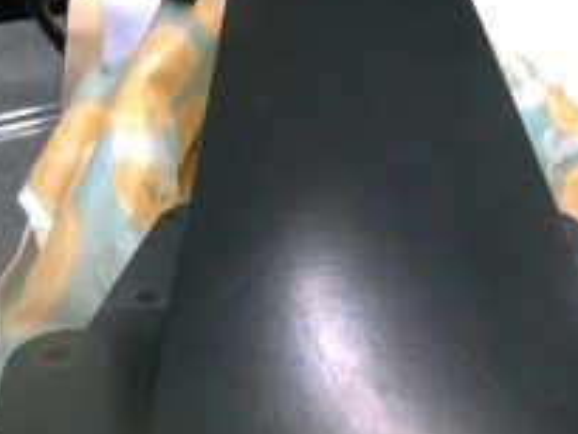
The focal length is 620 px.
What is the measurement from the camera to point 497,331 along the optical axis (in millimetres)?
66

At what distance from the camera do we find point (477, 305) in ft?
0.224

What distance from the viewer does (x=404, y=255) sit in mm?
73

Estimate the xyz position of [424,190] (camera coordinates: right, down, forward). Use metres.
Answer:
(0.018, -0.004, 0.079)

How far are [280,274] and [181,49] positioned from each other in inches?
5.86

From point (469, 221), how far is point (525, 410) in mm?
25

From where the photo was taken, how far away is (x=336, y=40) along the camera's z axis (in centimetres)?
10.0

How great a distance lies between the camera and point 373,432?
59 millimetres

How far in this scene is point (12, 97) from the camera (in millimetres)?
1416

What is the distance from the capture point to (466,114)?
8.9cm

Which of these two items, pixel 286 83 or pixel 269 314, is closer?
pixel 269 314

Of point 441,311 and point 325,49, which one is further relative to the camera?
point 325,49

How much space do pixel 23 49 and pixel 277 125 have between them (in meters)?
1.633

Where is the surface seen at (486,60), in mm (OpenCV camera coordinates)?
(32, -25, 98)

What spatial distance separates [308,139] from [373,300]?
2.6 cm

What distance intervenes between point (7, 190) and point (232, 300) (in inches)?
51.19

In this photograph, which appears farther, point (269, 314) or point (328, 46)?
point (328, 46)

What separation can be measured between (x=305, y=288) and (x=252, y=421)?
17 millimetres

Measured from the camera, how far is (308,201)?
3.08 inches

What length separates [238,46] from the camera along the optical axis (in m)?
0.101

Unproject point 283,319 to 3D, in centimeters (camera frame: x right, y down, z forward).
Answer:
(-0.1, 1.1, 6.7)
